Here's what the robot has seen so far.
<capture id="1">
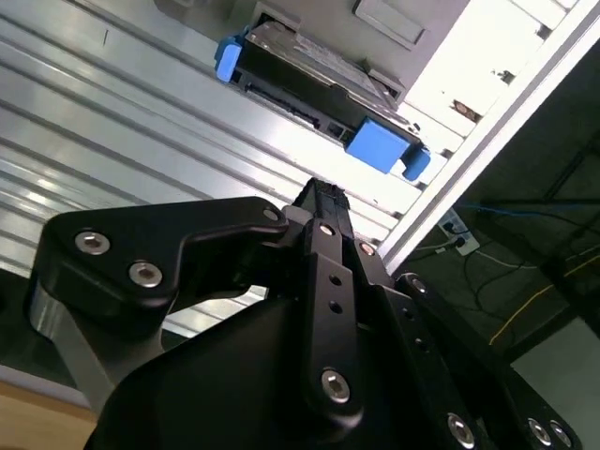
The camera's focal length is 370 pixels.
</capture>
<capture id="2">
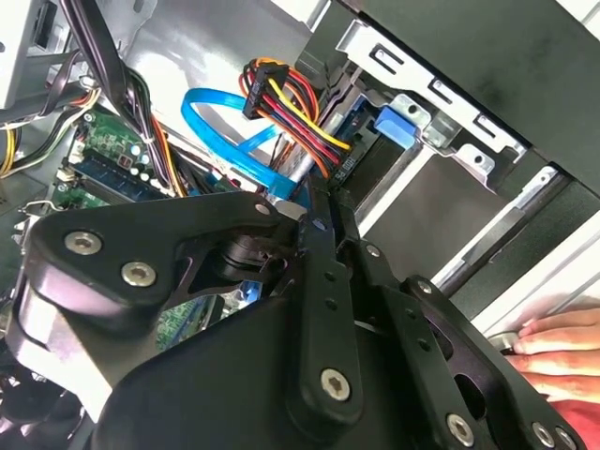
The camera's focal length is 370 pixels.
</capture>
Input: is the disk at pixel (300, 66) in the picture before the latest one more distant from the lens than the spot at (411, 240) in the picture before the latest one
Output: no
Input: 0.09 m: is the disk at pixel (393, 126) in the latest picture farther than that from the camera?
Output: yes
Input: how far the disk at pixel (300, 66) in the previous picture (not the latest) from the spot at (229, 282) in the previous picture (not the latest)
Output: Straight-line distance, the disk at pixel (300, 66) in the previous picture (not the latest) to the spot at (229, 282) in the previous picture (not the latest): 0.113 m.
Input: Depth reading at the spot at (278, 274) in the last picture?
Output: The range from the camera to the spot at (278, 274) in the last picture is 0.117 m.
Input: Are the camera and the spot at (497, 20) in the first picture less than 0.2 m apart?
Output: no
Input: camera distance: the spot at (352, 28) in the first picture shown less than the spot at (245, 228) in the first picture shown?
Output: no
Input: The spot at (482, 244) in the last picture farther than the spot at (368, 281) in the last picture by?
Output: The spot at (482, 244) in the last picture is farther from the camera than the spot at (368, 281) in the last picture by 0.051 m.
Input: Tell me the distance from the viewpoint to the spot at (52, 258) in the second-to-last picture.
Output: The depth at the spot at (52, 258) in the second-to-last picture is 0.069 m.
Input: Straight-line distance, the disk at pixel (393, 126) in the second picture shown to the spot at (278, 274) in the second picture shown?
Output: In the real scene, the disk at pixel (393, 126) in the second picture shown and the spot at (278, 274) in the second picture shown are separated by 0.076 m, point to point.
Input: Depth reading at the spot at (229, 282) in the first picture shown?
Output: Along the camera's viewing axis, the spot at (229, 282) in the first picture shown is 0.110 m out.
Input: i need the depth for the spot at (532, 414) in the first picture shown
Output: Looking through the camera, the spot at (532, 414) in the first picture shown is about 0.089 m away.
